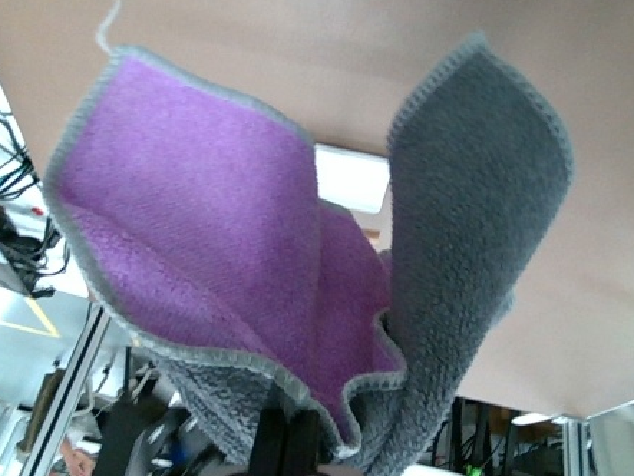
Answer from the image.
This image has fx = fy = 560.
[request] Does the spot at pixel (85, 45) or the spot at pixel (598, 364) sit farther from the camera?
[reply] The spot at pixel (598, 364).
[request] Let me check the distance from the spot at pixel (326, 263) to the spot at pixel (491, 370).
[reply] 104.0 centimetres.
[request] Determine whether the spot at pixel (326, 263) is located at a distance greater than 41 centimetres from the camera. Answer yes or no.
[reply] No.
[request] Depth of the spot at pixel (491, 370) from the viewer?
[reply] 114.8 centimetres.
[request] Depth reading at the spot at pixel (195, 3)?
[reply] 52.8 centimetres.
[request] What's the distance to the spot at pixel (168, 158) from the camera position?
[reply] 18.5 centimetres.
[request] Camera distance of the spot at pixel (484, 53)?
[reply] 16.3 centimetres.
